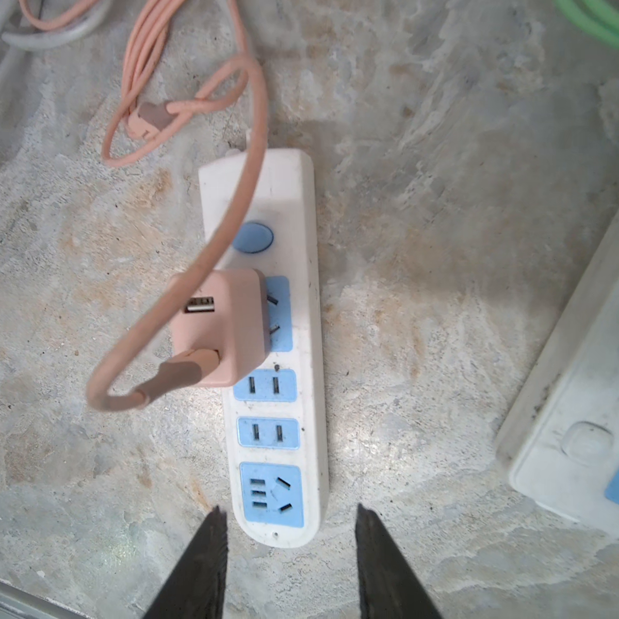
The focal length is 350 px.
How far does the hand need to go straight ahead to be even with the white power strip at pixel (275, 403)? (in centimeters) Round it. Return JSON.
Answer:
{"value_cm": 8}
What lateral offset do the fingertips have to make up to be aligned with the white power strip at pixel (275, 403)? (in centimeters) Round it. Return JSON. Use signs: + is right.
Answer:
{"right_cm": -1}
